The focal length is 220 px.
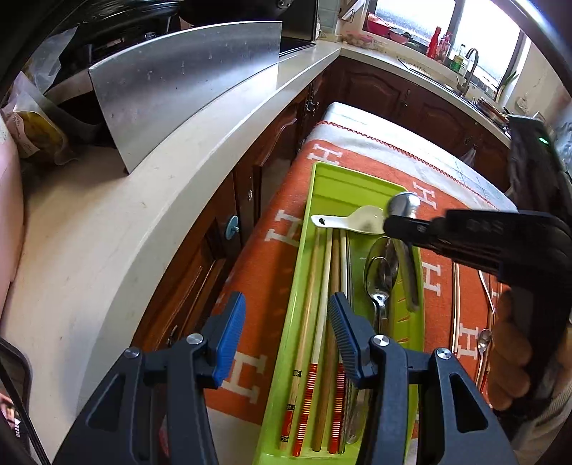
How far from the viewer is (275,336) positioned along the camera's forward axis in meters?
0.18

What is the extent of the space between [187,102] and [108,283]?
16.4 cm

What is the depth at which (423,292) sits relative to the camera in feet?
0.52

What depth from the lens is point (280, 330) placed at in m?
0.18

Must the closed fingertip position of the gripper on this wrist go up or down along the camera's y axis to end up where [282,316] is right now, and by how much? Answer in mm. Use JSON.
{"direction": "down", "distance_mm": 30}

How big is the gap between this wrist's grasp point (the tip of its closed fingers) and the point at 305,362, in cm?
7.6

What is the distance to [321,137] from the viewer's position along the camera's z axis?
33.3 cm

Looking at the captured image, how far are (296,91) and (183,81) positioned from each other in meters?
0.20

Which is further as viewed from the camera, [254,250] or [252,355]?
[254,250]

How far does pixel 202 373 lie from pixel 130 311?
74 mm

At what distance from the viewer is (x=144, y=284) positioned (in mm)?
114

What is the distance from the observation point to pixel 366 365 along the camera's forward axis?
0.224 ft

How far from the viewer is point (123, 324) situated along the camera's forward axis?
0.319 feet

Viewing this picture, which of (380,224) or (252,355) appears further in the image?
(380,224)

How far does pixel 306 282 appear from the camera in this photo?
0.666 ft

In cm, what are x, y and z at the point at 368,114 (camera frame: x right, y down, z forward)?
(20.1, -30.8, 43.4)

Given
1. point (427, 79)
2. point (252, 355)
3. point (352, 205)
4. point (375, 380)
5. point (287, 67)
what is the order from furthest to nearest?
point (427, 79)
point (287, 67)
point (352, 205)
point (252, 355)
point (375, 380)

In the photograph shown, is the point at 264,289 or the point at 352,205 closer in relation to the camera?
the point at 264,289

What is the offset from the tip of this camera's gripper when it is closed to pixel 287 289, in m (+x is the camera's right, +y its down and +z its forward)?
(0.003, 0.008, 0.069)

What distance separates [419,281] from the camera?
0.16 metres

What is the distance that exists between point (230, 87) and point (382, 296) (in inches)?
11.28

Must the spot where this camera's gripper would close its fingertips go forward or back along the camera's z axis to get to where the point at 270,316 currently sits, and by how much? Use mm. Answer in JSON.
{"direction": "forward", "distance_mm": 55}

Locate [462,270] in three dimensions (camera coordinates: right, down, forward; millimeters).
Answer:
(252, 38, 235)

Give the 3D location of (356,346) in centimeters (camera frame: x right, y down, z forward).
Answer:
(2.8, 4.0, 7.5)

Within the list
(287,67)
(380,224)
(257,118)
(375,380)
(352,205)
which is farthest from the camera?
(287,67)

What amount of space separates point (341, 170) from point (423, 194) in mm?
176

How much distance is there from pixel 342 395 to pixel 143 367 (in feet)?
0.52
